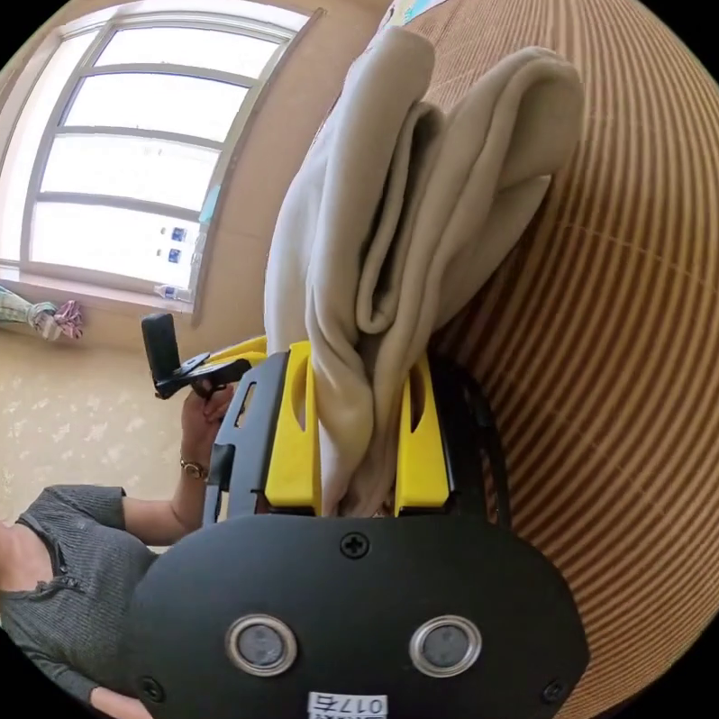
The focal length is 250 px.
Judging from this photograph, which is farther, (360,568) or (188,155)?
(188,155)

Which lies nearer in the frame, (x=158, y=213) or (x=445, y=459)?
(x=445, y=459)

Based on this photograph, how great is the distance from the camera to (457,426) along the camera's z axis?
0.262 ft

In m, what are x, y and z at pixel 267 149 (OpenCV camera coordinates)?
(-0.506, -1.152, 1.037)

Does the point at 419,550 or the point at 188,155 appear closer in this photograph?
the point at 419,550

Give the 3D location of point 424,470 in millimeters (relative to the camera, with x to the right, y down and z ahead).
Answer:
(19, 32, 68)

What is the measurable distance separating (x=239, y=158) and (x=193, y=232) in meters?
0.524

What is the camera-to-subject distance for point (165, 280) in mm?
1288

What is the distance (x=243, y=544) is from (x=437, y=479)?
0.053m

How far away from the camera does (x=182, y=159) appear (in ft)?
3.296

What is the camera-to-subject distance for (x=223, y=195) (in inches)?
43.67

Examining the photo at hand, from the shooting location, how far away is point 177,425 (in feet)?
3.347

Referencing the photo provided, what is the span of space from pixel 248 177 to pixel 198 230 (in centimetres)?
44.8

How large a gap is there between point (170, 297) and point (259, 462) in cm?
179.6

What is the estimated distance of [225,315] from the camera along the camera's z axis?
146.1cm

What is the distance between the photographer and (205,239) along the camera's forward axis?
1.200 meters

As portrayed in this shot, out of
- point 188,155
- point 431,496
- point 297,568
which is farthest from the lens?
point 188,155

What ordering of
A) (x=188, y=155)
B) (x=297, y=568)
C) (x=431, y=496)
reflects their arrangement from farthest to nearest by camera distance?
(x=188, y=155) → (x=431, y=496) → (x=297, y=568)

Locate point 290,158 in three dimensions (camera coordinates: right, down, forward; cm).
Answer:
(-37.8, -110.7, 109.3)

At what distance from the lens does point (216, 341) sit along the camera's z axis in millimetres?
1521

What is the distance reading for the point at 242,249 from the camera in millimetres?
1290

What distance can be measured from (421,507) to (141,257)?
6.294ft

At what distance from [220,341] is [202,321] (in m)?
0.180
